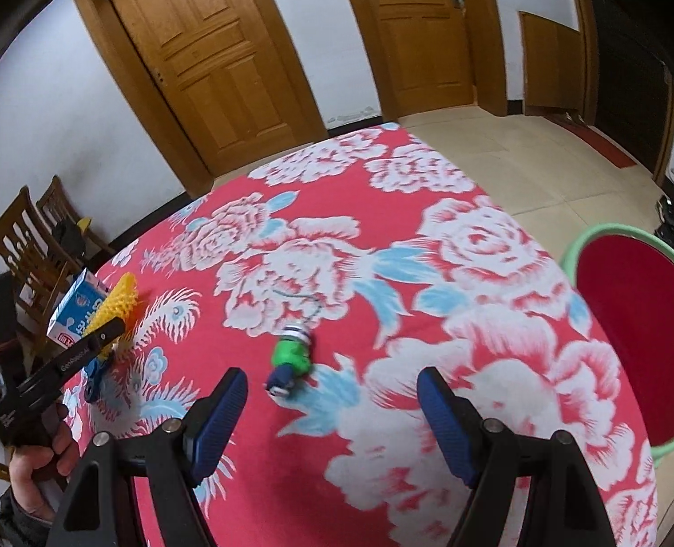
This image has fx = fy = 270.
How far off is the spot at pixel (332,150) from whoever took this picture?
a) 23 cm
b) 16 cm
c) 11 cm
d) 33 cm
d)
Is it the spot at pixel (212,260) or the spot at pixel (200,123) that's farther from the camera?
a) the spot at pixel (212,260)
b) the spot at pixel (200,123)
b)
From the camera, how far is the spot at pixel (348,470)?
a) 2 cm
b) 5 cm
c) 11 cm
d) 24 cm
c)
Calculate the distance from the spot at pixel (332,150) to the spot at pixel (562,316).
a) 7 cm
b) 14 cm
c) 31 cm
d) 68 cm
c)
